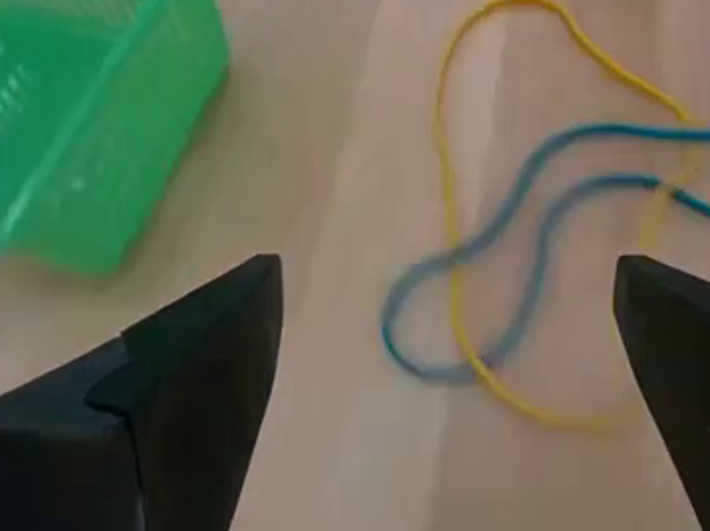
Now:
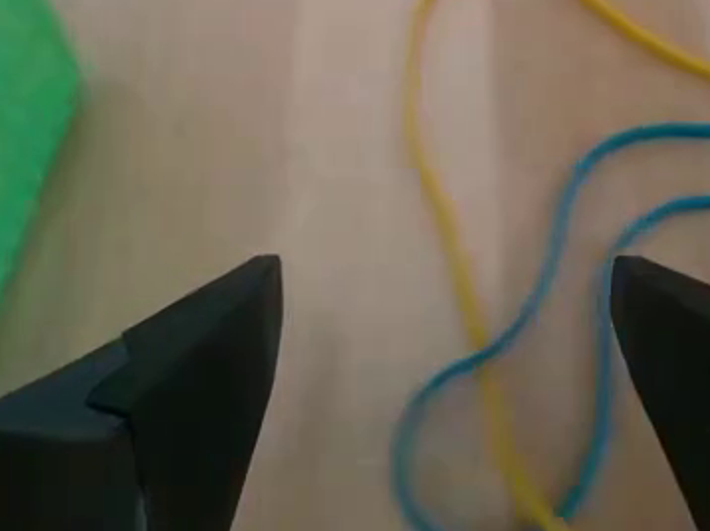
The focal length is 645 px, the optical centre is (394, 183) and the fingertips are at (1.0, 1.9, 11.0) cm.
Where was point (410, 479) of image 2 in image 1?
[392, 331]
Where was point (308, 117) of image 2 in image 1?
[369, 101]
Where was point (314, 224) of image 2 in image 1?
[362, 171]
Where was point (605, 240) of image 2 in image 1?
[553, 195]
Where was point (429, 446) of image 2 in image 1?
[408, 310]
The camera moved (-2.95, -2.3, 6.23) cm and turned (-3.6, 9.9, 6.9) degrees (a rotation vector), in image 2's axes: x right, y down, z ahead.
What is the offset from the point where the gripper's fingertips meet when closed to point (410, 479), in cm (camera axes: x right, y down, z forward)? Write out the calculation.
In image 1: (392, 331)
Lens distortion: small
With the camera's turn undone = (392, 331) rotated by (3.6, -9.9, -6.9) degrees = (296, 296)
Disparity in y = 296 − 479 = -183 px
Pixels from centre = 296 − 183 = 113 px
Depth = (focal length × move down − pixels from centre × move ahead) / disparity = (645 × (-2.3) − 113 × 6.23) / (-183) = (-1483.5 − 703.99) / (-183) = -2187.49 / (-183) = 12.0 cm
Right of the camera = (x − centre x) × depth / focal length = (410 − 394) × 12.0 / 645 = 0.3 cm
Down from the camera = (y − centre y) × depth / focal length = (479 − 183) × 12.0 / 645 = 5.5 cm
Offset = (right, down, depth) − fingertips = (0.3, 5.5, 12.0) − (1.0, 1.9, 11.0) = (-0.7, 3.6, 1.0) cm
If I closed now, would that point be between the fingertips? no
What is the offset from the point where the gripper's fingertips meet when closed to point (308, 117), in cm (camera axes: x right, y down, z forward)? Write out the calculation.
In image 1: (369, 101)
Lens distortion: small
With the camera's turn undone = (369, 101) rotated by (3.6, -9.9, -6.9) degrees = (242, 68)
Disparity in x = 242 − 308 = -66 px
Pixels from centre = 242 − 394 = -152 px
Depth = (focal length × move right − pixels from centre × move ahead) / disparity = (645 × (-2.95) − (-152) × 6.23) / (-66) = (-1902.75 − (-946.96)) / (-66) = -955.79 / (-66) = 14.5 cm
Right of the camera = (x − centre x) × depth / focal length = (308 − 394) × 14.5 / 645 = -1.9 cm
Down from the camera = (y − centre y) × depth / focal length = (117 − 183) × 14.5 / 645 = -1.5 cm
Offset = (right, down, depth) − fingertips = (-1.9, -1.5, 14.5) − (1.0, 1.9, 11.0) = (-2.9, -3.4, 3.5) cm
If I closed now, would that point be between the fingertips? no
